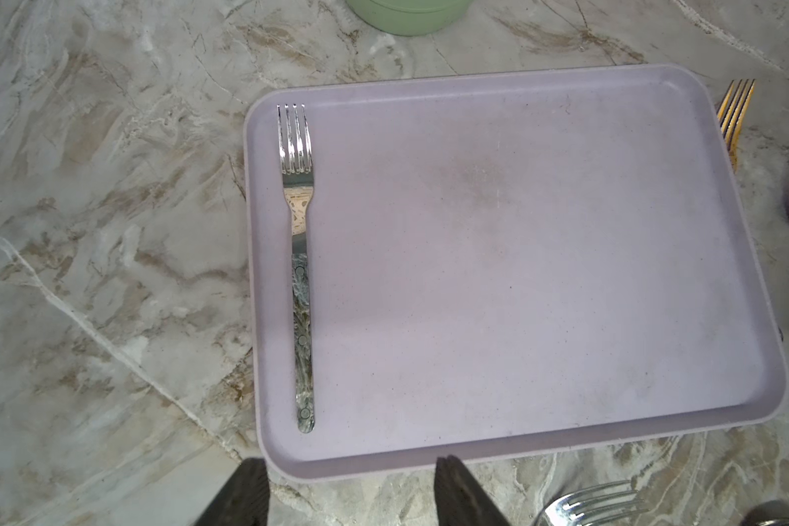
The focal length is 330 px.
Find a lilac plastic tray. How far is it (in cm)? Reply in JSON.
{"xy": [541, 308], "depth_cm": 25.0}
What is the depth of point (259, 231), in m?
0.249
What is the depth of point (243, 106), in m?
0.269
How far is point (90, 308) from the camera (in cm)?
23.9
